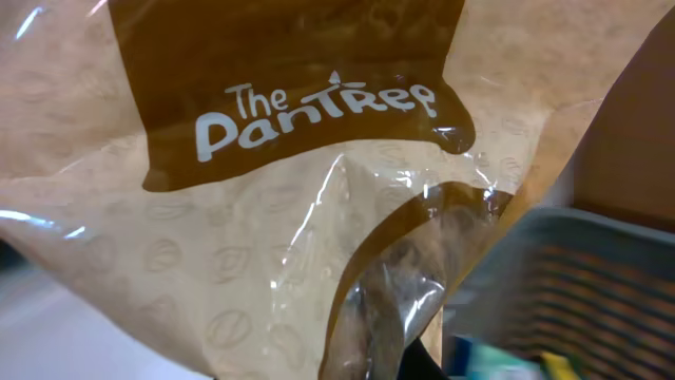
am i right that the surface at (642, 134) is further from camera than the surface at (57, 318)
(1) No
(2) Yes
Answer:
(2) Yes
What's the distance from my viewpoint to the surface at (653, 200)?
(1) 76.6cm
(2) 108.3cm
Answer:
(1) 76.6cm
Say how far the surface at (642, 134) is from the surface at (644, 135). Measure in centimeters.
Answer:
0.4cm.
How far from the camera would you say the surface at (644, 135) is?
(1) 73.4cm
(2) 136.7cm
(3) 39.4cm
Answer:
(1) 73.4cm
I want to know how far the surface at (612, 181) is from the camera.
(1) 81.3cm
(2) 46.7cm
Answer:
(1) 81.3cm
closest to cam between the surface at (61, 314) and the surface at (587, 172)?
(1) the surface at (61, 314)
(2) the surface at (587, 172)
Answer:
(1) the surface at (61, 314)
